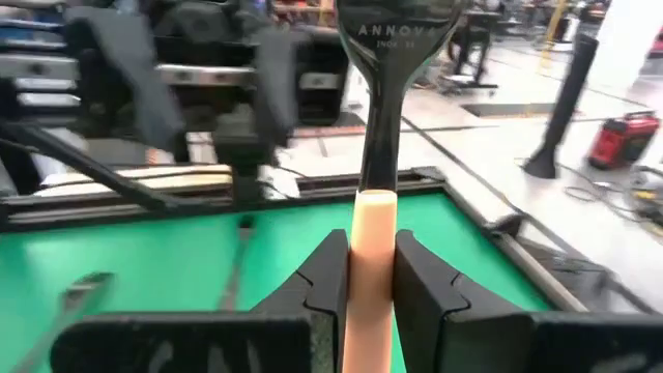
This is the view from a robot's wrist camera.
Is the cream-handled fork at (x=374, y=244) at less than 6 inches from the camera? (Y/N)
Y.

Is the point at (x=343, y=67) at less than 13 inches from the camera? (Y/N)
Y.

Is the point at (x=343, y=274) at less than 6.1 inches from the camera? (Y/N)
Y.

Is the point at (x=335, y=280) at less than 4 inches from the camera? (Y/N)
Y.

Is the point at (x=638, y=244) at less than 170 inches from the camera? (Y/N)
Y.

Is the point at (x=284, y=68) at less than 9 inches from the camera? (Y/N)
Y.

